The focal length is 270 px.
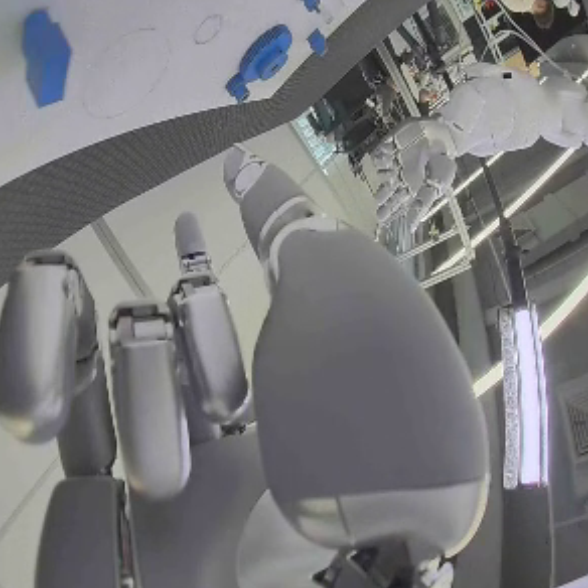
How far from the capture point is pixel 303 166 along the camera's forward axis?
1418 millimetres

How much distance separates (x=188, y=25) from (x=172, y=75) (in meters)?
0.046

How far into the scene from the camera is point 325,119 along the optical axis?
1.805 m

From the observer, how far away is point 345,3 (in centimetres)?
23.8

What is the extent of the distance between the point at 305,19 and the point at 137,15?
201 millimetres

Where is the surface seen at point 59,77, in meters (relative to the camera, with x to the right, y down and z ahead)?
(-0.086, -0.064, 0.063)

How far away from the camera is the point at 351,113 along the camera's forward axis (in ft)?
5.632

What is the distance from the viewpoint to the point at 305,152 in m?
1.423

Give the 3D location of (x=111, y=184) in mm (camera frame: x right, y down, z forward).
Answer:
(-194, -93, 238)

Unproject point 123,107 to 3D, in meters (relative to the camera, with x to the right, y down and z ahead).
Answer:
(-0.120, -0.107, 0.150)

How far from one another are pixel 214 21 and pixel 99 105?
0.294ft

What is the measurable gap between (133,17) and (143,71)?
49mm

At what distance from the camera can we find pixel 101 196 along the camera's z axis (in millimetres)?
238

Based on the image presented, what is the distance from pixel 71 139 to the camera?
0.129 metres

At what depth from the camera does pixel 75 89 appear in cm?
9.7

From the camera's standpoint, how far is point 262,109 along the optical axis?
0.444m

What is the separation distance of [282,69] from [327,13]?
3.79 inches
